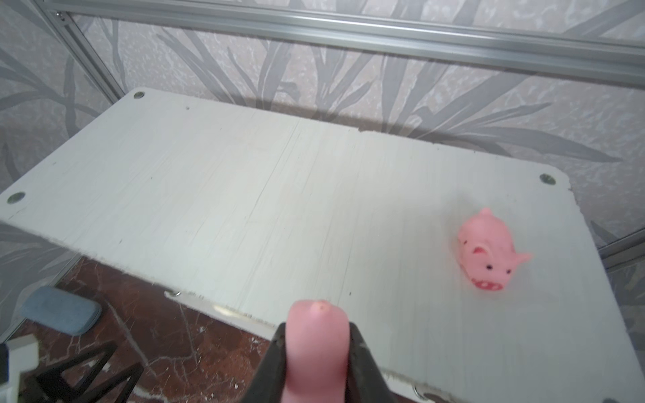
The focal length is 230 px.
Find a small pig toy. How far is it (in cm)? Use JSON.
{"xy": [489, 259], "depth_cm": 14.3}
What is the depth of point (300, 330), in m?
0.07
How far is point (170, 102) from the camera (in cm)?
28.7
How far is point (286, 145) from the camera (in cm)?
24.1
